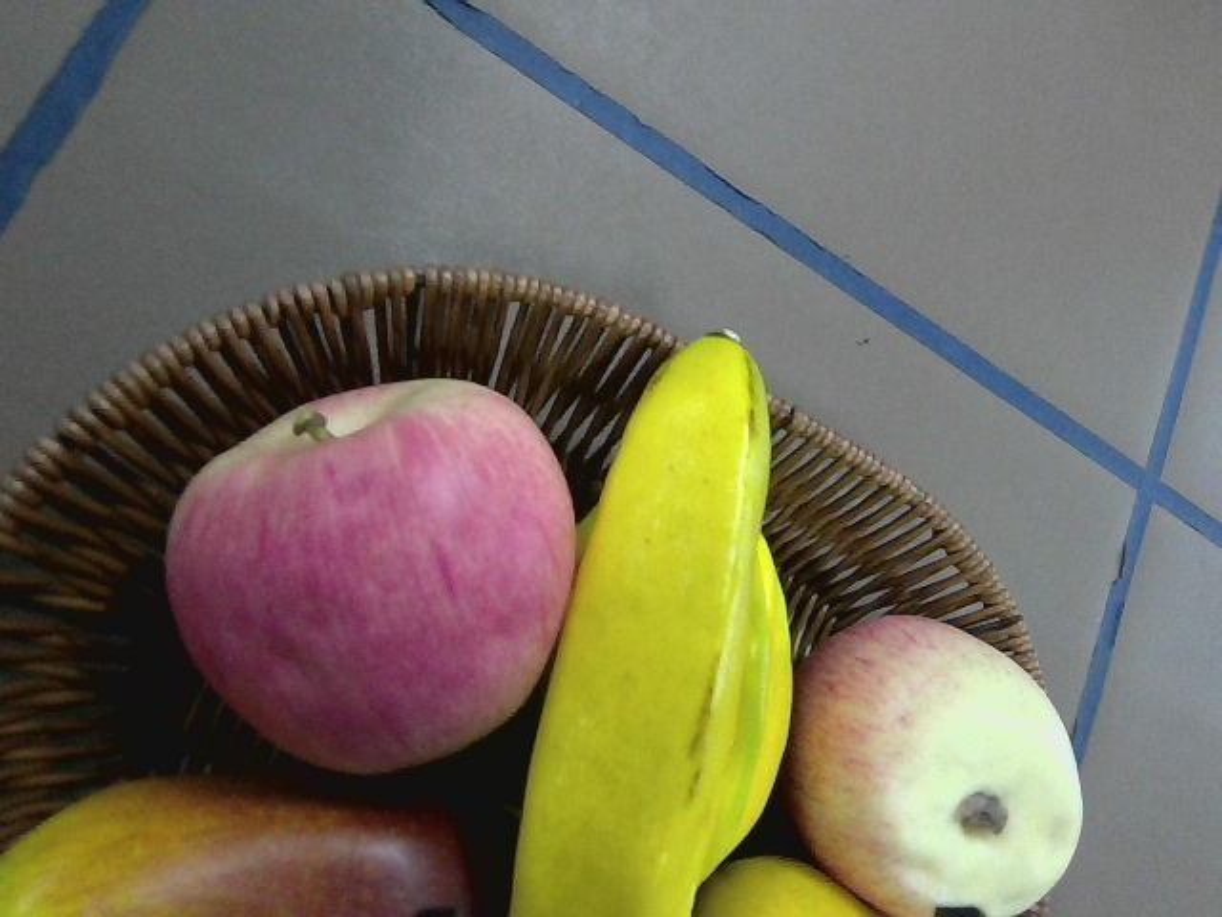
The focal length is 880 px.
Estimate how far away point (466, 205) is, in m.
0.260
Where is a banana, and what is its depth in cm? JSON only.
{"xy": [638, 791], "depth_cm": 16.5}
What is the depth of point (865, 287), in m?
0.318
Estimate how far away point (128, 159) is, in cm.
22.4
